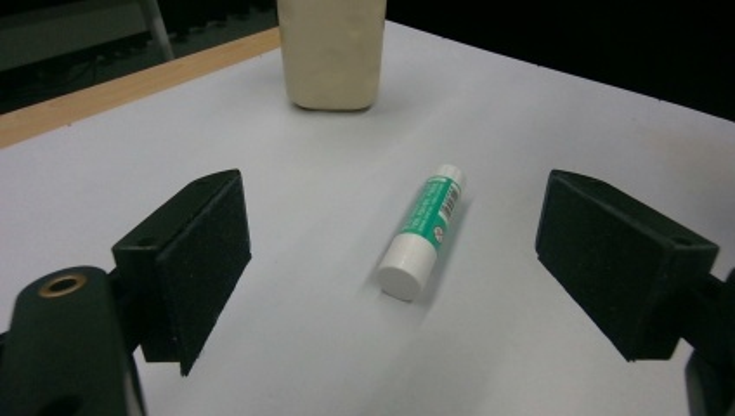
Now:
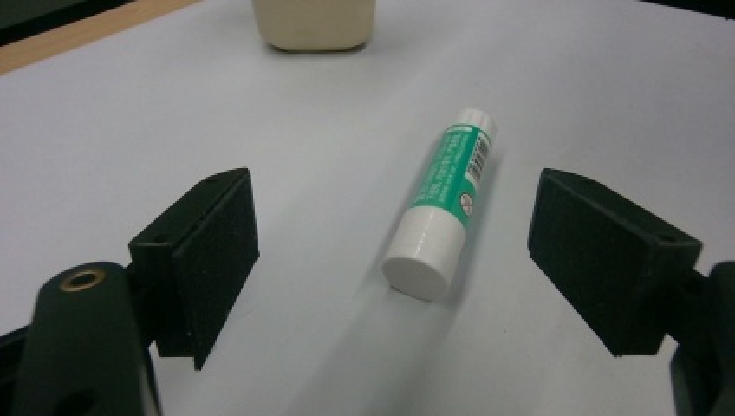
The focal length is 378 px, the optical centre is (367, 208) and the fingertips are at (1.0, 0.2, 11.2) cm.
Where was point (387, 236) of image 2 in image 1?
[381, 254]
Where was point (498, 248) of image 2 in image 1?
[462, 268]
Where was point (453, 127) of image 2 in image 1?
[433, 178]
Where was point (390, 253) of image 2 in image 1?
[383, 265]
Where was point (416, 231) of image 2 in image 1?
[402, 250]
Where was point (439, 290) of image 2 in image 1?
[416, 293]
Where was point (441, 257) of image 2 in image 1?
[418, 269]
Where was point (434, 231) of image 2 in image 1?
[414, 251]
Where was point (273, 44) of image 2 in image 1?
[296, 103]
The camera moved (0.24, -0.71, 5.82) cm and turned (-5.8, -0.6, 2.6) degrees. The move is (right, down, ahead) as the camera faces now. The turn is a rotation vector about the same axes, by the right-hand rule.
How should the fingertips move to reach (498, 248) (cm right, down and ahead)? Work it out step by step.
Same point in image 1: (462, 268)
Lens distortion: small
Without the rotation = (462, 268) rotated by (5.8, 0.6, -2.6) degrees = (467, 225)
Parallax in x = 467 - 498 = -31 px
Pixels from centre = 467 - 367 = 100 px
Depth = (focal length * move right - pixels from centre * move ahead) / parallax = (378 * 0.24 - 100 * 5.82) / (-31) = (90.72 - 582) / (-31) = -491.28 / (-31) = 15.8 cm
Right of the camera = (x - centre x) * depth / focal length = (498 - 367) * 15.8 / 378 = 5.5 cm
Down from the camera = (y - centre y) * depth / focal length = (248 - 208) * 15.8 / 378 = 1.7 cm
From the fingertips = (right, down, depth) - fingertips = (5.5, 1.7, 15.8) - (1.0, 0.2, 11.2) = (4.5, 1.5, 4.6) cm
Would closing now pinch that exact spot? no
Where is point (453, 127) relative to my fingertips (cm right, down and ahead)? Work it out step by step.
Same point in image 1: (433, 178)
Lens distortion: small
Without the rotation = (433, 178) rotated by (5.8, 0.6, -2.6) degrees = (436, 136)
Parallax in x = 436 - 453 = -17 px
Pixels from centre = 436 - 367 = 69 px
Depth = (focal length * move right - pixels from centre * move ahead) / parallax = (378 * 0.24 - 69 * 5.82) / (-17) = (90.72 - 401.58) / (-17) = -310.86 / (-17) = 18.3 cm
Right of the camera = (x - centre x) * depth / focal length = (453 - 367) * 18.3 / 378 = 4.2 cm
Down from the camera = (y - centre y) * depth / focal length = (127 - 208) * 18.3 / 378 = -3.9 cm
From the fingertips = (right, down, depth) - fingertips = (4.2, -3.9, 18.3) - (1.0, 0.2, 11.2) = (3.2, -4.1, 7.1) cm
Would closing now pinch that exact spot? no
